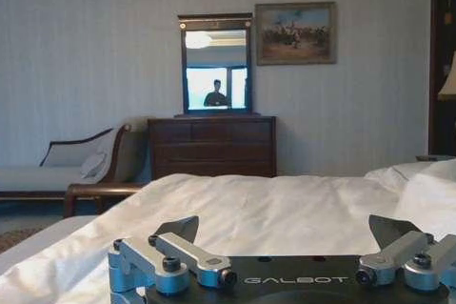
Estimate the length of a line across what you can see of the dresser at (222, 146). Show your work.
True span: about 113.0 cm
Edges: (150, 148), (275, 145)
Span in pixels = sqrt((275 - 150)^2 + (148 - 145)^2) = 125 px
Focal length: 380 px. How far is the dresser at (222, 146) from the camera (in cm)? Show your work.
Depth = focal length * true span / span in pixels = 380 * 113.0 / 125 = 343.5 cm
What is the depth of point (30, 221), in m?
3.193
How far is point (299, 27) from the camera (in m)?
3.727
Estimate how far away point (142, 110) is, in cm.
383.4
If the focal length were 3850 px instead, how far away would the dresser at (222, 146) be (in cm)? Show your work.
Depth = focal length * true span / span in pixels = 3850 * 113.0 / 125 = 3480.4 cm
